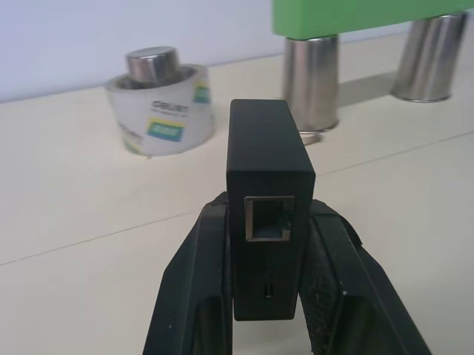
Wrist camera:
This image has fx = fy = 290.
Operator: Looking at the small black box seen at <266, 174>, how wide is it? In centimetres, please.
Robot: ~2.0 cm
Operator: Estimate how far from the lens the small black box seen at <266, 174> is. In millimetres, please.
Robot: ~66 mm
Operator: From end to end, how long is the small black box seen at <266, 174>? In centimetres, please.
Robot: ~7.2 cm
